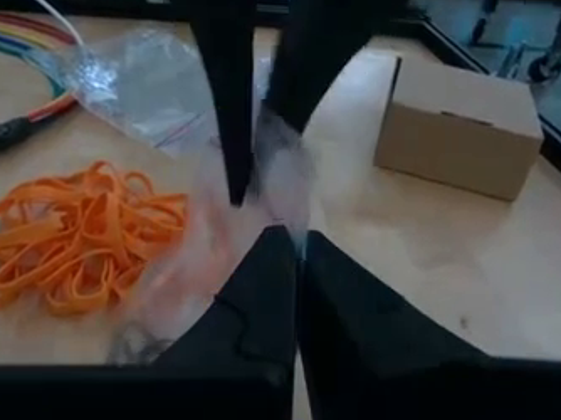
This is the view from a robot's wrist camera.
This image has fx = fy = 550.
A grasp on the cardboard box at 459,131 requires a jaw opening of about 4.0 in.
